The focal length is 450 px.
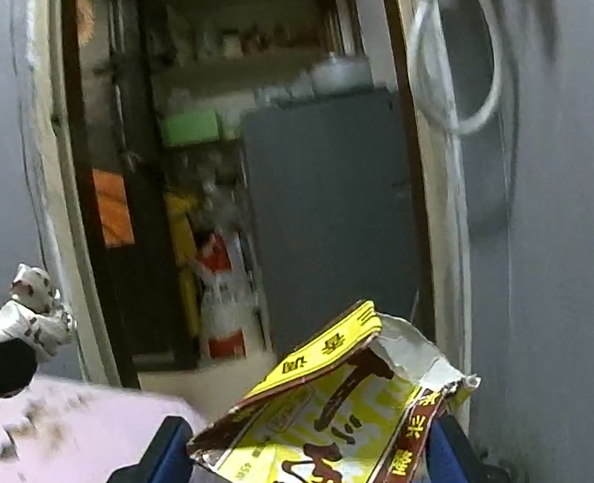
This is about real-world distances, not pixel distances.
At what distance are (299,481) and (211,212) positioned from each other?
1680 mm

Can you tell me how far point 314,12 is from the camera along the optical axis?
1.92 meters

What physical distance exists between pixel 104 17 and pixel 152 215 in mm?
816

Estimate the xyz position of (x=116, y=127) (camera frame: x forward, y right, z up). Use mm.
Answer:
(1522, -657, 438)

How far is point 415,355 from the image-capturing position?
12.6cm

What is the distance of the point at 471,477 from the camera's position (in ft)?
0.27

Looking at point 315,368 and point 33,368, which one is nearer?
point 315,368

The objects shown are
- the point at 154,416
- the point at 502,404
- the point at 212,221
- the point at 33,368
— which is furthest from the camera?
the point at 212,221

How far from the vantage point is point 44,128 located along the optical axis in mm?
725

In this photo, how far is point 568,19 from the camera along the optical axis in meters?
0.49

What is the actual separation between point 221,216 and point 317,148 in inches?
28.01

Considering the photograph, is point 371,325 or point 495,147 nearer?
point 371,325

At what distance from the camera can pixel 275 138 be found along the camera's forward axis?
111.0 centimetres

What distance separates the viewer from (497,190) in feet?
2.56

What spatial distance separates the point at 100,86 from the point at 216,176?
22.91 inches

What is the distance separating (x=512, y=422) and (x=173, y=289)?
1.23 metres

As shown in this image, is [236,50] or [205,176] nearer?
[205,176]

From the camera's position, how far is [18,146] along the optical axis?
720 mm

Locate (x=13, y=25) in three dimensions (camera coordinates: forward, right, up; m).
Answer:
(0.683, -0.551, 0.453)

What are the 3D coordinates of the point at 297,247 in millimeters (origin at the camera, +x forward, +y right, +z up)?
(1149, 2, -15)

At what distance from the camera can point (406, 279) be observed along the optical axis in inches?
46.98

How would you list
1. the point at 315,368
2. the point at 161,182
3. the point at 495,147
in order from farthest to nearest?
the point at 161,182, the point at 495,147, the point at 315,368

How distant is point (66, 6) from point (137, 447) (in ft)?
2.90
